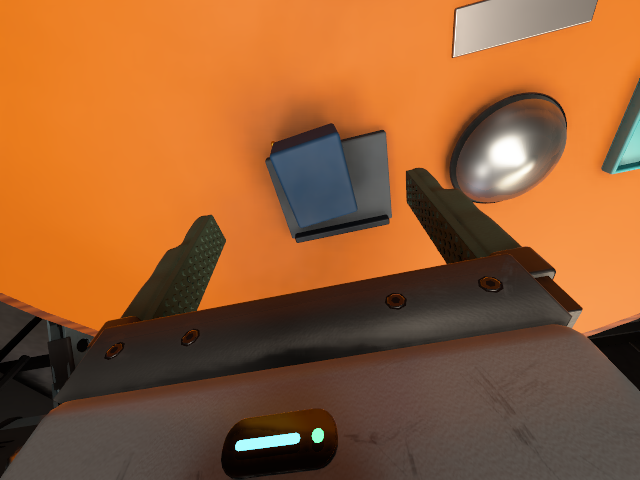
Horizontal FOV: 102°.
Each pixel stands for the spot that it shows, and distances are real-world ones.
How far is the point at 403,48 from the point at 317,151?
10.2 cm

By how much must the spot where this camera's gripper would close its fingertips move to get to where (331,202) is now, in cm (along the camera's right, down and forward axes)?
(1.6, -1.3, 6.9)

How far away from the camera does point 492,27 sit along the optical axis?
7.47 inches

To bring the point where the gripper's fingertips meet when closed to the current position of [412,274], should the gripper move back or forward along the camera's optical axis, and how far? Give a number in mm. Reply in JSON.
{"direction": "back", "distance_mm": 87}

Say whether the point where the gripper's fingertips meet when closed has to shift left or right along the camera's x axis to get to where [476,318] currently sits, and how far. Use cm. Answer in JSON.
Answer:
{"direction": "right", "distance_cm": 3.7}

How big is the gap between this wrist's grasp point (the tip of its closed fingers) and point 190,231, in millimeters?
65

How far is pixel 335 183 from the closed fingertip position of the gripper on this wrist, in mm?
68

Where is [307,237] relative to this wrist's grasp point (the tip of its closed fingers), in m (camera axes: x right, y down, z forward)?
(-0.007, 0.016, 0.122)

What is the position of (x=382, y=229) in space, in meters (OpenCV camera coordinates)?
(0.070, -0.012, 0.293)

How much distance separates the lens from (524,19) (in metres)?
0.188

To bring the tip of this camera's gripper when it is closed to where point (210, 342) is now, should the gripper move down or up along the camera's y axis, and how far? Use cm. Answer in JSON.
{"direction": "down", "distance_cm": 4.3}

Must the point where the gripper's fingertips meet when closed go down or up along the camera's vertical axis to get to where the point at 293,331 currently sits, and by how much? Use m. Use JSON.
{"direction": "down", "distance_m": 0.039}

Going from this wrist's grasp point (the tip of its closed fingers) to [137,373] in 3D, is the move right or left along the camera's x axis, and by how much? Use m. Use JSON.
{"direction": "left", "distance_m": 0.035}

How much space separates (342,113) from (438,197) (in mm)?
145

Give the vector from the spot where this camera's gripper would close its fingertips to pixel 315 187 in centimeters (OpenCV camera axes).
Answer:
(0.2, -2.4, 6.0)

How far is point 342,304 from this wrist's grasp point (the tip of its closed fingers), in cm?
9.7

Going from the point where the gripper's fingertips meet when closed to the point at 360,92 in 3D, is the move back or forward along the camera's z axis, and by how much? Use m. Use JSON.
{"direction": "forward", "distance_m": 0.061}

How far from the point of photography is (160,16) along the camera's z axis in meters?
0.181

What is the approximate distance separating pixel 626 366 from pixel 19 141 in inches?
99.15

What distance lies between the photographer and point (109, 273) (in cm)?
31.5
